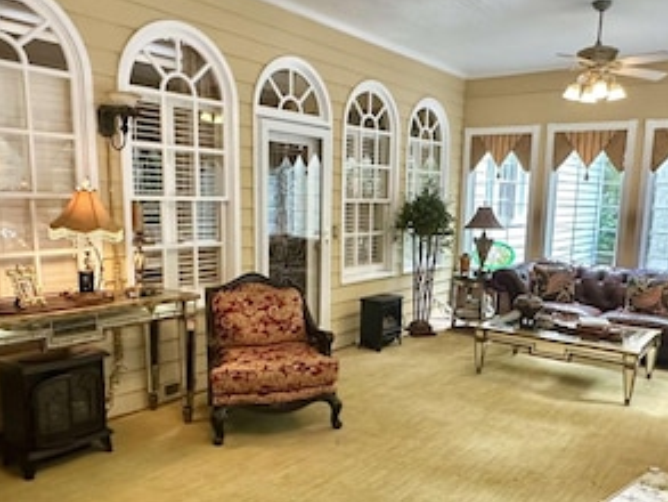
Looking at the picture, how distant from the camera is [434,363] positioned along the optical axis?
17.6 ft

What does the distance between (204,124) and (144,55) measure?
1.98ft

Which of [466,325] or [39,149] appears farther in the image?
[466,325]

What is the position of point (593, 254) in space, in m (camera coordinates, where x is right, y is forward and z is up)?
(2.97, 6.66, -0.05)

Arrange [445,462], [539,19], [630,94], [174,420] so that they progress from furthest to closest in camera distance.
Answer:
[630,94] > [539,19] > [174,420] > [445,462]

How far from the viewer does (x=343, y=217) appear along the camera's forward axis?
19.0 ft

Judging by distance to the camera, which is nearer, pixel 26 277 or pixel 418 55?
pixel 26 277

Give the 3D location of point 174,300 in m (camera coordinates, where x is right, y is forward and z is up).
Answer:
(-0.98, 3.90, -0.33)

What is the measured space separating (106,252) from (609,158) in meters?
5.17

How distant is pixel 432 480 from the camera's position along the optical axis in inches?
122

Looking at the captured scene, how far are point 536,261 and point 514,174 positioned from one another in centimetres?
122

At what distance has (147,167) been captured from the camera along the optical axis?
4.22 m

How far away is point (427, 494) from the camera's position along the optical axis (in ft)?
9.73

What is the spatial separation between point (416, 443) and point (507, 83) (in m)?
4.94

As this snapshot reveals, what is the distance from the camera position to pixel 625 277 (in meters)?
5.83

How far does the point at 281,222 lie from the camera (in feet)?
18.1

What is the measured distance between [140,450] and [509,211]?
5.28 meters

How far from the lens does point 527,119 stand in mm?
6957

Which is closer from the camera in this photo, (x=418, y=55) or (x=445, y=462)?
(x=445, y=462)

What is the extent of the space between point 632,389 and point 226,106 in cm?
366

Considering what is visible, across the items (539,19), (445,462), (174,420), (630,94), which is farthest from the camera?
(630,94)

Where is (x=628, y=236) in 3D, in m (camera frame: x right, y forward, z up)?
(3.19, 6.31, 0.15)

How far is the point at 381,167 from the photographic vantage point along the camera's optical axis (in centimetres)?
633
